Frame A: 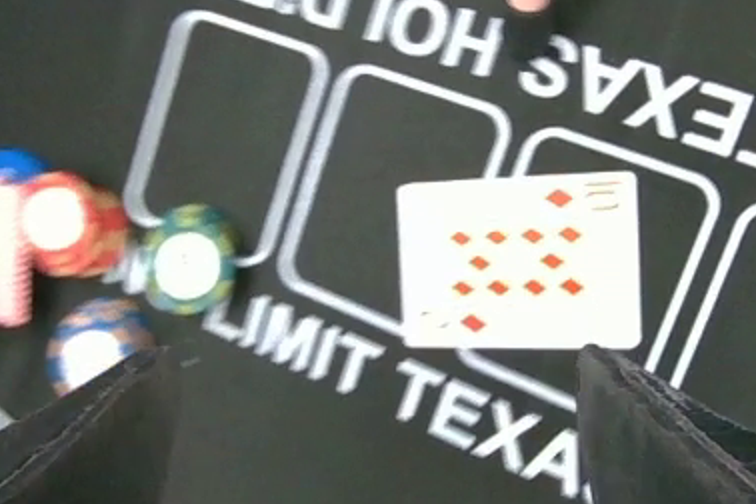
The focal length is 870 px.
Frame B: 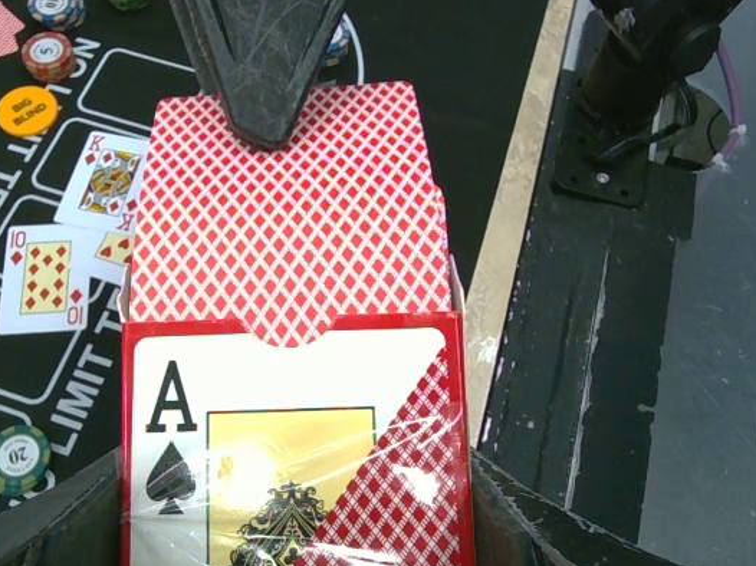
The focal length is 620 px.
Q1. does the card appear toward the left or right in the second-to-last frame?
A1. Right

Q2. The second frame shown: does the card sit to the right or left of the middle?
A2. Left

